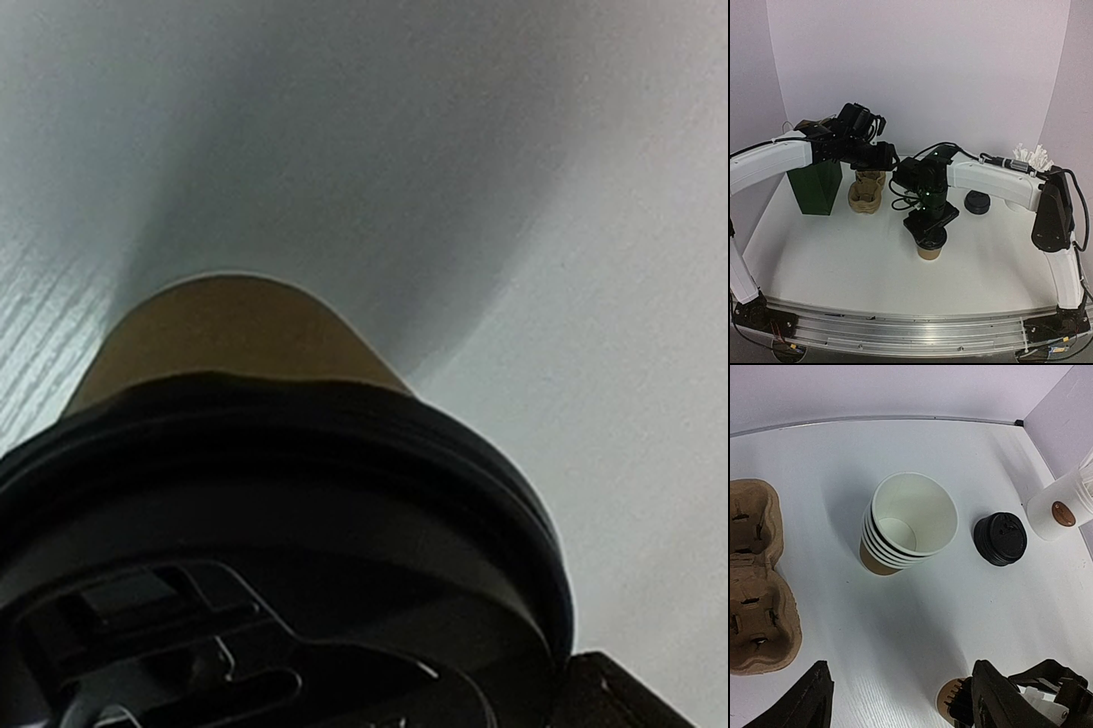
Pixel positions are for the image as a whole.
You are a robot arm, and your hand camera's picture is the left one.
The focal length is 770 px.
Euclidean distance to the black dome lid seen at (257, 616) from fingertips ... 0.028 metres
